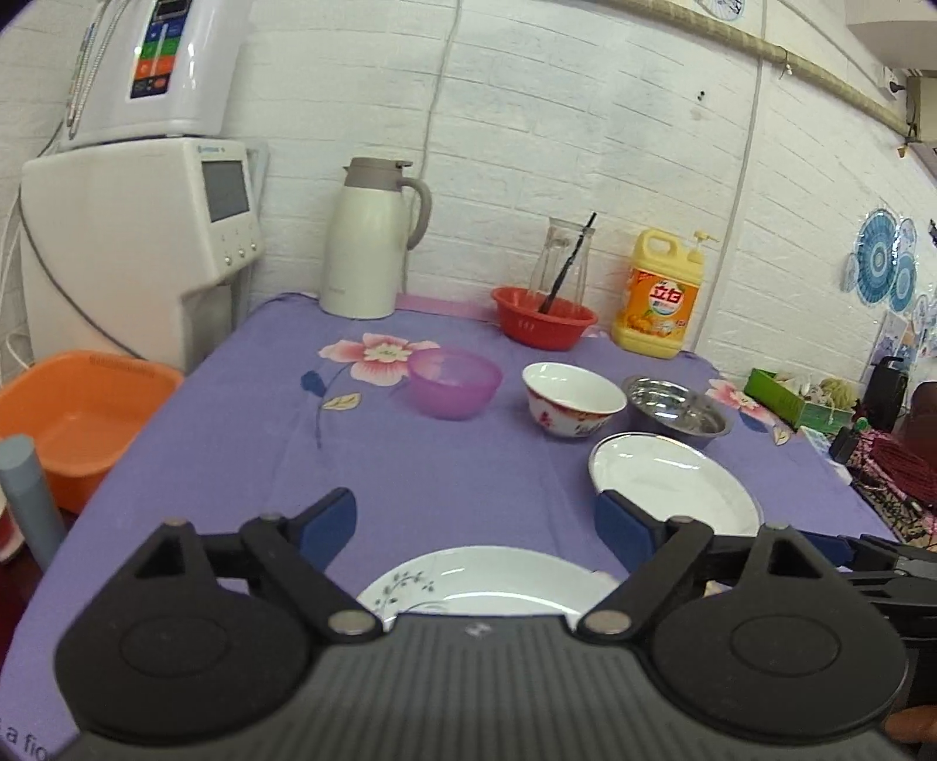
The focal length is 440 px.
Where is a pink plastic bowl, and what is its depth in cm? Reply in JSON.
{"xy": [450, 392], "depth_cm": 41.7}
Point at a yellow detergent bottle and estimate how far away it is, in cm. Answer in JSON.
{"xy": [652, 321], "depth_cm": 77.2}
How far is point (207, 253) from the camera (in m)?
0.497
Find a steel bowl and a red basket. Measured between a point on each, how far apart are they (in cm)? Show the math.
Steel bowl: at (665, 397), depth ≈ 53.0 cm
Red basket: at (554, 331), depth ≈ 67.3 cm
Gap across the image ≈ 15.9 cm
Depth gap = 67.3 - 53.0 = 14.3 cm
Straight-line distance = sqrt(gap across the image^2 + depth gap^2) = sqrt(15.9^2 + 14.3^2) = 21.4 cm
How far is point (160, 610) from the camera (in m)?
0.050
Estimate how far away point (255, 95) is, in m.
0.582
